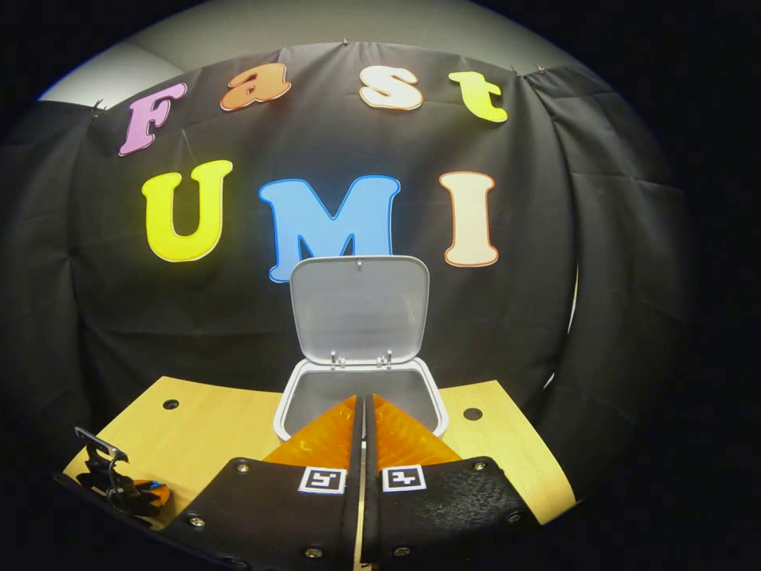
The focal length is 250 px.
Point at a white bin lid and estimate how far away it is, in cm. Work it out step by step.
Pixel: (358, 294)
Edge pixels: (294, 311), (427, 308)
Size in pixels = √((427 - 294)² + (311 - 308)²) = 133 px
Physical size ≈ 19.6 cm
Depth = focal length · physical size / size in pixels = 250 · 19.6 / 133 = 36.8 cm
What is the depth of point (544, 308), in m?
0.69
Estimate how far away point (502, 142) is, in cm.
56.2
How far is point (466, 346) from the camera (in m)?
0.71
